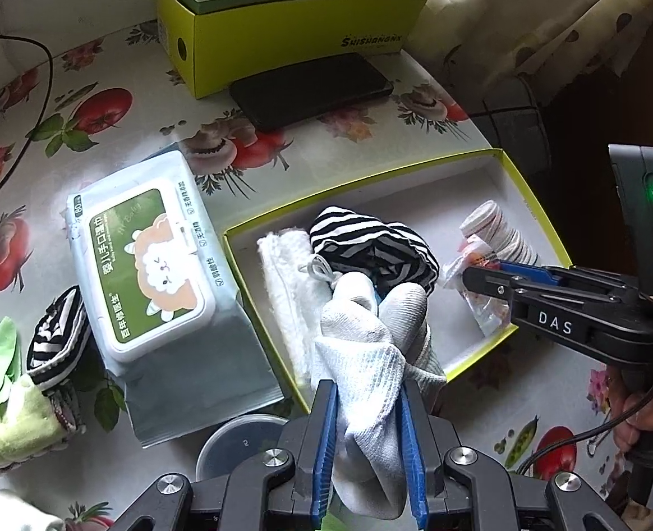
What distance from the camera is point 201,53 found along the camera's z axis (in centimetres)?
25.0

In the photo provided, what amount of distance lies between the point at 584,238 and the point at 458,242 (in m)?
0.809

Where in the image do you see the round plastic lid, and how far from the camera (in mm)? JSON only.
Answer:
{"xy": [237, 442], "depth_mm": 150}

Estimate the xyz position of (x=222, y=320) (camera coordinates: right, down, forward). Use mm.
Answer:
(-54, 27, 170)

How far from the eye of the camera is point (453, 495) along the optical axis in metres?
0.063

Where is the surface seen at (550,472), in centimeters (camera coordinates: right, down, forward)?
(20.9, 19.2, 23.1)

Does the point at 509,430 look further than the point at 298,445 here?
Yes

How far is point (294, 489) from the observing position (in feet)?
0.228

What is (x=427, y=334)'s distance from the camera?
0.141m

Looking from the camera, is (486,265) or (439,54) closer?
(486,265)

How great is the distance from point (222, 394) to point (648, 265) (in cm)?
23.0

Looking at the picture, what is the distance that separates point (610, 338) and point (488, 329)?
5.20 inches

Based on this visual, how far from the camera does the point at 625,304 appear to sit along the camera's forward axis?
123mm

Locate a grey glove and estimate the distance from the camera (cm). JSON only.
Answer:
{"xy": [372, 365], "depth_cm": 11.2}

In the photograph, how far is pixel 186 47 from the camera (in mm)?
251

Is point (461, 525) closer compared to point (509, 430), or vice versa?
point (461, 525)

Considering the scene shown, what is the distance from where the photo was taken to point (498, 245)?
0.246 meters

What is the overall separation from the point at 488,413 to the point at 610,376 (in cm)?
12.0

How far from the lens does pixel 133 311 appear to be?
0.507 ft
